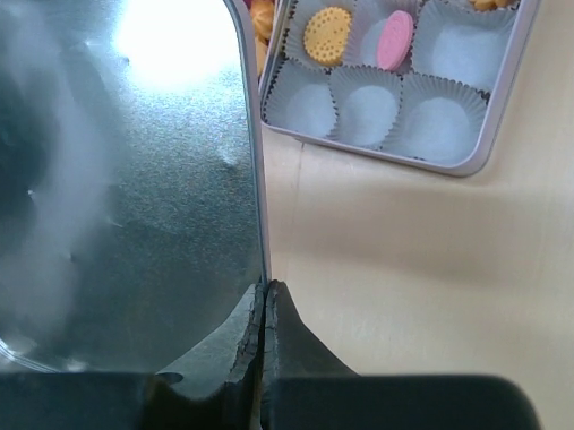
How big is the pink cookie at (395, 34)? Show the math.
Physical size: about 4.3 cm
Edges: (387, 69), (402, 11)
Size in the image = sqrt((402 - 387)^2 + (69 - 11)^2) = 60 px
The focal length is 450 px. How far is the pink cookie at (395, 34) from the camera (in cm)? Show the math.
Distance from the camera = focal length * physical size / size in the image = 450 * 4.3 / 60 = 32.2 cm
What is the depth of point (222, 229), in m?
0.148
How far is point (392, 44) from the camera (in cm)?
33.9
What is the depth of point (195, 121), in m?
0.136
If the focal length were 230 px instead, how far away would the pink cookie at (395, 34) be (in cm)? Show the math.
Distance from the camera = focal length * physical size / size in the image = 230 * 4.3 / 60 = 16.5 cm
